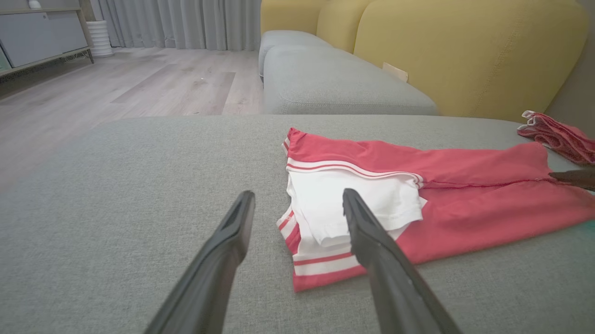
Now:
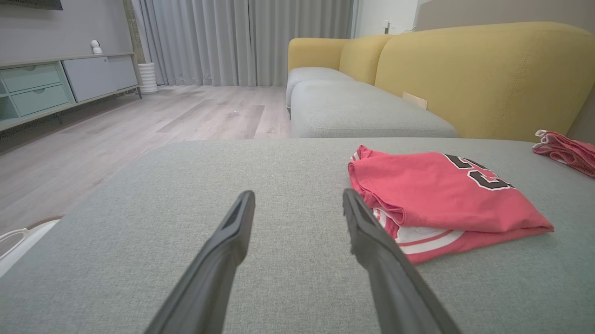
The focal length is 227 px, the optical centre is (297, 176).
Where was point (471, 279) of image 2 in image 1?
[465, 298]
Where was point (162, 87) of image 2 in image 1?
[118, 50]
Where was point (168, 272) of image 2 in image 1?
[84, 314]
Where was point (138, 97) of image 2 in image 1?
[90, 61]
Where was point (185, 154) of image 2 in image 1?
[125, 137]
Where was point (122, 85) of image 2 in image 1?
[69, 47]
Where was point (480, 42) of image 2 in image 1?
[468, 10]
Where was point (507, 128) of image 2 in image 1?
[488, 106]
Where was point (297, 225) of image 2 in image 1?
[260, 236]
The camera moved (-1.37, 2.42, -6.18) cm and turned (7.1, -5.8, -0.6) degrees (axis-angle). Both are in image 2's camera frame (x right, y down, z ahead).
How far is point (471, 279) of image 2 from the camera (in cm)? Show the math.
Match in image 1: (465, 298)
Lens distortion: too large to triangulate
Depth ≈ 21.8 cm
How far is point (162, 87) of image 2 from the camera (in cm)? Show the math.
Match in image 1: (118, 50)
Lens distortion: too large to triangulate
Depth ≈ 342.5 cm
